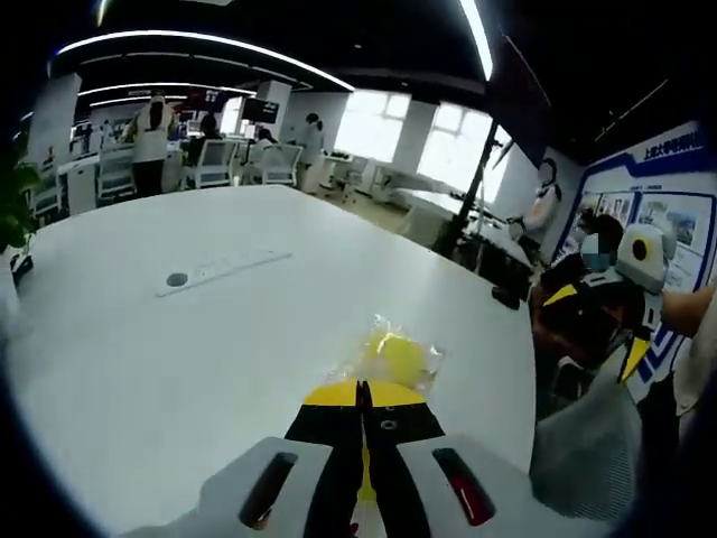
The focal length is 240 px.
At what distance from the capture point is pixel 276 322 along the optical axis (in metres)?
0.319

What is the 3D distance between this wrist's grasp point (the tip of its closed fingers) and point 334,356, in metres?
0.188

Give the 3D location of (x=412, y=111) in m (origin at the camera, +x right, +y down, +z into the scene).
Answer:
(1.074, -3.373, 4.202)

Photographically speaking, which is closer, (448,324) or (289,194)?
(448,324)

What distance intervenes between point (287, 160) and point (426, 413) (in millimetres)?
3240

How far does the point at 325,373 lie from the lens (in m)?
0.268

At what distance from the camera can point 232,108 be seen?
4.473 metres

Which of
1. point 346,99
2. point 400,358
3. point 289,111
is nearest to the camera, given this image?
point 400,358

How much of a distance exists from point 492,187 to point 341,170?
2.999m

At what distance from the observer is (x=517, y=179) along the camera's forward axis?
3535mm

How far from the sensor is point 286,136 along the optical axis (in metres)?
5.740

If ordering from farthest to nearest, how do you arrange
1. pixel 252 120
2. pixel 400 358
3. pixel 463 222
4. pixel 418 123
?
pixel 418 123
pixel 252 120
pixel 463 222
pixel 400 358

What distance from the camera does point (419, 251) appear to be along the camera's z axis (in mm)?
751

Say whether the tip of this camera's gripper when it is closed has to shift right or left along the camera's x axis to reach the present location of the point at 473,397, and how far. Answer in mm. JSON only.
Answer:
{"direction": "right", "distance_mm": 163}

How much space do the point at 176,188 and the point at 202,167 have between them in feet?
1.920

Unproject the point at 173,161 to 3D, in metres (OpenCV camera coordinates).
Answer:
(-2.162, -1.217, 1.843)

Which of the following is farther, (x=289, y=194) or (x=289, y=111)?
(x=289, y=111)

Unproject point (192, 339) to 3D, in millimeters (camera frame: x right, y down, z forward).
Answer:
(-219, 90, 237)

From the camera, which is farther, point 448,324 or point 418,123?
point 418,123

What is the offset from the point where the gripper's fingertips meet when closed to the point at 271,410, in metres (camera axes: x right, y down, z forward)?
(-0.092, 0.098, 0.078)

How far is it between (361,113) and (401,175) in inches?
74.71

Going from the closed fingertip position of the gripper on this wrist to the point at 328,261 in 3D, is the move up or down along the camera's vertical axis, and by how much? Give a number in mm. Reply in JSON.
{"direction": "up", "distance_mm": 66}

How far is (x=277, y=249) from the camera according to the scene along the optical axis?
0.507 m

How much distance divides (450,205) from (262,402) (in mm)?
2690

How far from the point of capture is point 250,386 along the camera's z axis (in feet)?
0.717

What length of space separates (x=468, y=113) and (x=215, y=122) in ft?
14.685

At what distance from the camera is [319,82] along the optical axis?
4.615 metres
